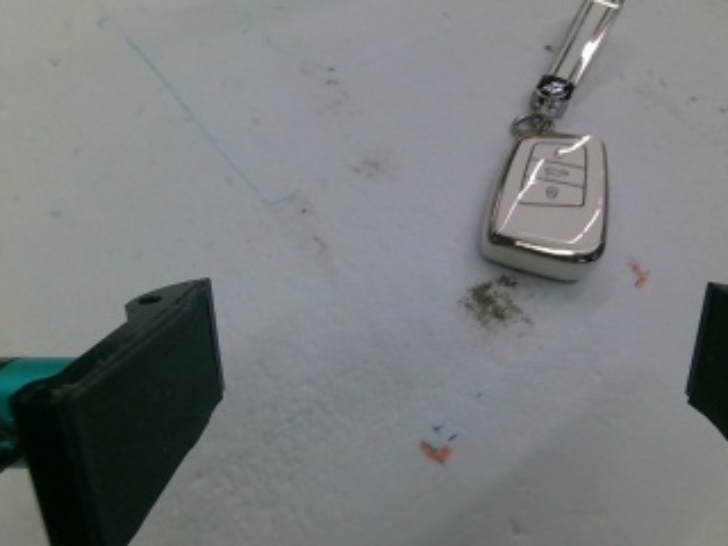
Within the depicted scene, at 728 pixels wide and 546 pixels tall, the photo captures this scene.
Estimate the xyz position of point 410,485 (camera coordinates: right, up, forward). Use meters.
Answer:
(0.013, -0.057, 0.132)

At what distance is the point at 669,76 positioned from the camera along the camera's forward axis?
9.28 inches

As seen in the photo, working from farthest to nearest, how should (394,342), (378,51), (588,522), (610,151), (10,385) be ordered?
(378,51) > (610,151) > (394,342) > (588,522) > (10,385)

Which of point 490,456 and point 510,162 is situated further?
point 510,162

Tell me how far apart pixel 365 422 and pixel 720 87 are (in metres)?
0.242

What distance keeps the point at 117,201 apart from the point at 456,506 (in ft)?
0.502

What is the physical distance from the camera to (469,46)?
0.243 meters

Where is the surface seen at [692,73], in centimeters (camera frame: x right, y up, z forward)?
(16.9, 10.2, 23.8)

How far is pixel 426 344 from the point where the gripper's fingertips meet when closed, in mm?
45

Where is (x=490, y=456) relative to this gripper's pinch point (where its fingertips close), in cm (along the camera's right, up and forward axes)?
(1.7, -4.4, 2.4)

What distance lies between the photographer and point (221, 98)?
0.217 meters

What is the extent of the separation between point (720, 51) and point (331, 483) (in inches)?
11.52

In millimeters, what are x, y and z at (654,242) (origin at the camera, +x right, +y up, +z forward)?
(110, 12, 178)

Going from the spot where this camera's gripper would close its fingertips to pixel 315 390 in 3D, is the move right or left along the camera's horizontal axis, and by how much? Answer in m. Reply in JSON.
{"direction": "left", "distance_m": 0.033}

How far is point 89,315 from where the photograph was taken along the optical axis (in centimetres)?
15.9

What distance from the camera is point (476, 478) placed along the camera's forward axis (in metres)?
0.133

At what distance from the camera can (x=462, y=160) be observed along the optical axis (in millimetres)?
200

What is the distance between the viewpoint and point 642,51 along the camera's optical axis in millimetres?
247

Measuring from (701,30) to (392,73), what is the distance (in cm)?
18.4

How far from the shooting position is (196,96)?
217 millimetres

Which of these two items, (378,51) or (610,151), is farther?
(378,51)

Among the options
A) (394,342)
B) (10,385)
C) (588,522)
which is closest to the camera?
(10,385)

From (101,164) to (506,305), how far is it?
15.9 cm

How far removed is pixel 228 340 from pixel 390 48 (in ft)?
0.540

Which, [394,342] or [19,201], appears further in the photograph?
[19,201]

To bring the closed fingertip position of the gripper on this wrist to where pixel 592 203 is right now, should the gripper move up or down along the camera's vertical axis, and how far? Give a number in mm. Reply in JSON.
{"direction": "up", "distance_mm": 32}

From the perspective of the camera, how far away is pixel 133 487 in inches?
2.70
